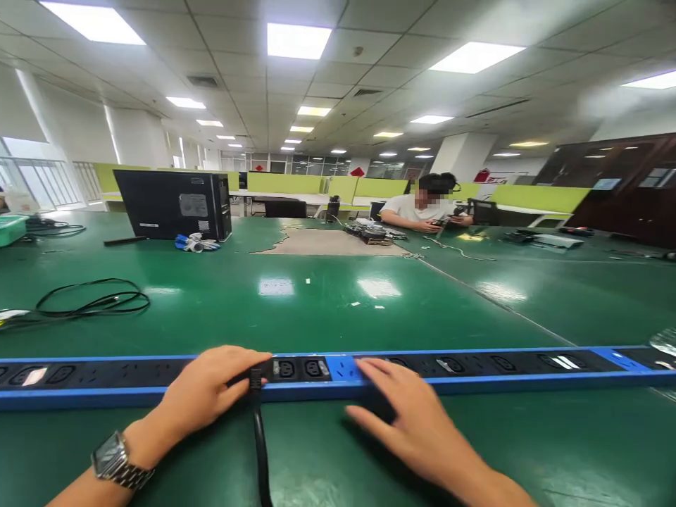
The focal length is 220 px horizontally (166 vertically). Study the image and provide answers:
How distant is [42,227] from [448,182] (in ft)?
8.086

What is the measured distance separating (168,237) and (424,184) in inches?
67.53

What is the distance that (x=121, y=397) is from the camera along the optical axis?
0.650 feet

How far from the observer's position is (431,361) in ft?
1.257

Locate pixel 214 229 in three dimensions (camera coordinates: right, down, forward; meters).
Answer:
(-0.538, -0.141, 0.872)

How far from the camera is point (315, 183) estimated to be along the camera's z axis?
4.150m

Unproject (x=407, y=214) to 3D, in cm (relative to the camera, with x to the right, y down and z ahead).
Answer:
(50.7, -40.3, 194.6)

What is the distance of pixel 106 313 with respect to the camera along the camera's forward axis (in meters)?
0.351

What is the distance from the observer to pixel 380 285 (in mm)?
706

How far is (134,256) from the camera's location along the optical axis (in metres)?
0.625

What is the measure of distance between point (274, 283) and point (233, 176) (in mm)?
3726

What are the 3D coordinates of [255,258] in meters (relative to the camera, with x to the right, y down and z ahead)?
(-0.301, 0.024, 0.763)

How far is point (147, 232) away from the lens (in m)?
0.827

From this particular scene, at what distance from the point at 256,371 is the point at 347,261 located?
650mm

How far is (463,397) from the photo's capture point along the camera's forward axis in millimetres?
358

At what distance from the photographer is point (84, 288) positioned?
41.3 centimetres
